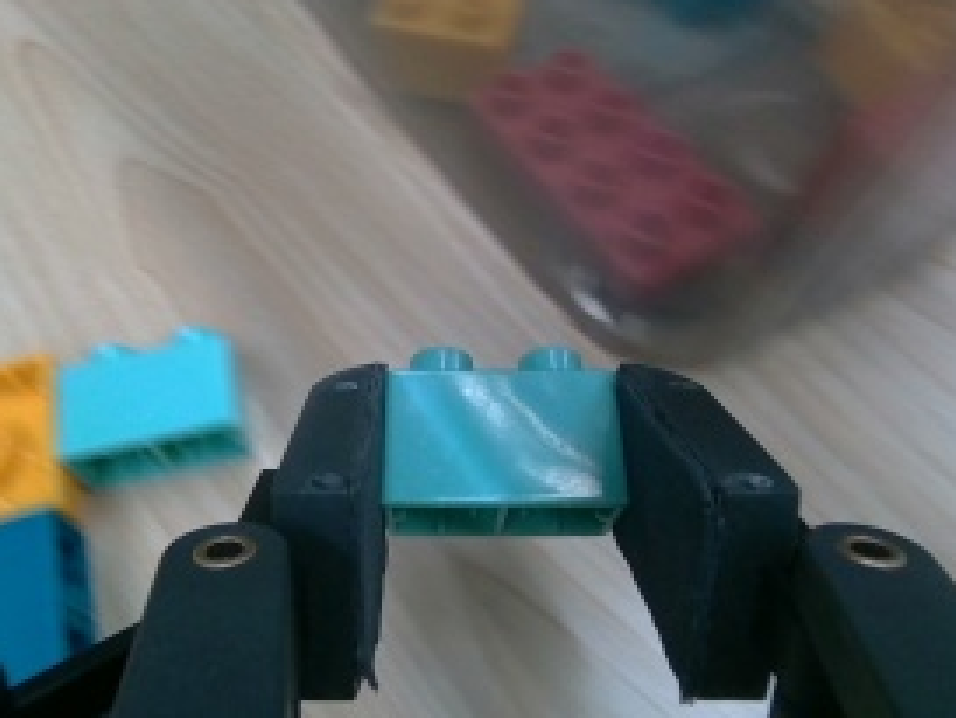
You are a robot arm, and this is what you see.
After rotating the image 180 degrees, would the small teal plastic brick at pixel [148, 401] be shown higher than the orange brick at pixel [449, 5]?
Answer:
Yes
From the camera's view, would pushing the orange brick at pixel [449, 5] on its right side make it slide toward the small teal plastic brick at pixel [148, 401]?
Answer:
Yes
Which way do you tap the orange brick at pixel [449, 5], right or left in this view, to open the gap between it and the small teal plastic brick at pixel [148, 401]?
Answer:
Right
